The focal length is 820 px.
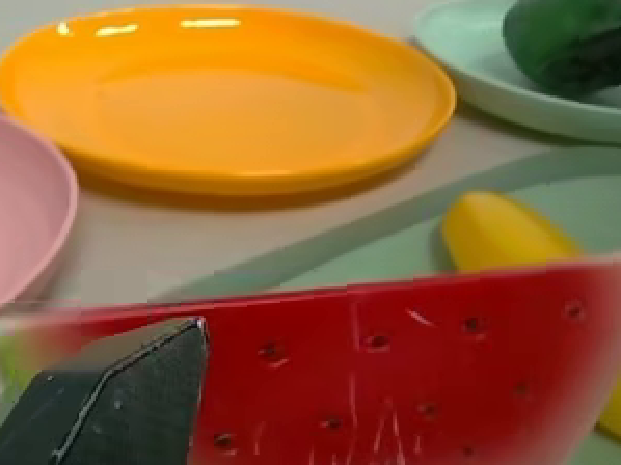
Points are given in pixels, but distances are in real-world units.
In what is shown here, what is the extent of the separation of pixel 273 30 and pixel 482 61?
11.5 centimetres

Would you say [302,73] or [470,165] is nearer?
[470,165]

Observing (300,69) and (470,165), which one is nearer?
(470,165)

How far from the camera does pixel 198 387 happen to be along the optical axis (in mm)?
102

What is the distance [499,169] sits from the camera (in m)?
0.349

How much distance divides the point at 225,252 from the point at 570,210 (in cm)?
13.6

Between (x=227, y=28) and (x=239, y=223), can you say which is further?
(x=227, y=28)

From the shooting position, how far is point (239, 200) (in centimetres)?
31.6

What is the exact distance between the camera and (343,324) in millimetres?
149

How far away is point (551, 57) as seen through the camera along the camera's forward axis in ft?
1.353

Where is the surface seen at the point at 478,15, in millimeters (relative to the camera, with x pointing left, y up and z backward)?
(-103, 132, -496)

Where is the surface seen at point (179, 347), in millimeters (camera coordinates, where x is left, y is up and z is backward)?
(15, -13, -96)

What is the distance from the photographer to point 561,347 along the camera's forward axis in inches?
6.26

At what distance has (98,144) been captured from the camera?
34.4 centimetres

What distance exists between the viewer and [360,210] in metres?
0.314

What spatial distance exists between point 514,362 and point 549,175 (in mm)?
204

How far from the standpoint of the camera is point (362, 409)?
156 millimetres

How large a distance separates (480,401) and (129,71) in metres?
0.304

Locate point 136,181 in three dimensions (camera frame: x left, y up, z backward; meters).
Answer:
(0.062, 0.018, -0.307)

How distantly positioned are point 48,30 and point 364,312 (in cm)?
30.1

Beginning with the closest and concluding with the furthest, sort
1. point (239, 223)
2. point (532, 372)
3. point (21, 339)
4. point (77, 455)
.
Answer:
1. point (77, 455)
2. point (21, 339)
3. point (532, 372)
4. point (239, 223)

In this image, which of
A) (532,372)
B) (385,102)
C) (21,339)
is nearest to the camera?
(21,339)

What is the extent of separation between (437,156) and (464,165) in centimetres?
1.3
